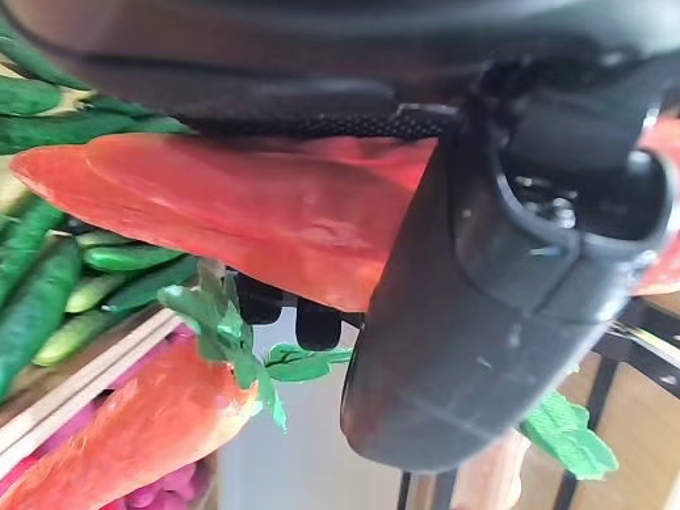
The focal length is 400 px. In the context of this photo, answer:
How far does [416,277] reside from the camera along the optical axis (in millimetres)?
70

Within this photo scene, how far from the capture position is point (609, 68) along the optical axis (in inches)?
2.00

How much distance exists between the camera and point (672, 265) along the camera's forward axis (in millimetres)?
87

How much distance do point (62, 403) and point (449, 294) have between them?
1.313 ft

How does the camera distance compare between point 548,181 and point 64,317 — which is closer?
point 548,181

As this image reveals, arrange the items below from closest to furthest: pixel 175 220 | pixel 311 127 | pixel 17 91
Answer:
pixel 311 127
pixel 175 220
pixel 17 91

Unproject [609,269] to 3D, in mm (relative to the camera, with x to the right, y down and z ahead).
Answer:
(39, 2, 57)

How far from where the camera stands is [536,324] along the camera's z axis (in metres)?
0.063

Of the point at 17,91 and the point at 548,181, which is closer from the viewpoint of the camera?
the point at 548,181

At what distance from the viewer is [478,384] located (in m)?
0.073

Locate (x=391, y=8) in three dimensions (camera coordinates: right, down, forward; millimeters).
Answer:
(6, -28, 45)

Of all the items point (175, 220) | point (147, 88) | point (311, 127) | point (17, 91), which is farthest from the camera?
point (17, 91)

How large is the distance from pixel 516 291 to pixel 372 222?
0.122 ft

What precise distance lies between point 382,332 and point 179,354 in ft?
0.396

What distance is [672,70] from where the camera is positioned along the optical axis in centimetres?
5.0

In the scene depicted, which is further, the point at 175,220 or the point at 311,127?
the point at 175,220

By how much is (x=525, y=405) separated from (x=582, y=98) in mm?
54

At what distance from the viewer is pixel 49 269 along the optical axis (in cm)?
34.9

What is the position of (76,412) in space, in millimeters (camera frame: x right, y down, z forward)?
(-234, 141, 361)

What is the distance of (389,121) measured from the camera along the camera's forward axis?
0.071 m

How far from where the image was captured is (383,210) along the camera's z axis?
88mm
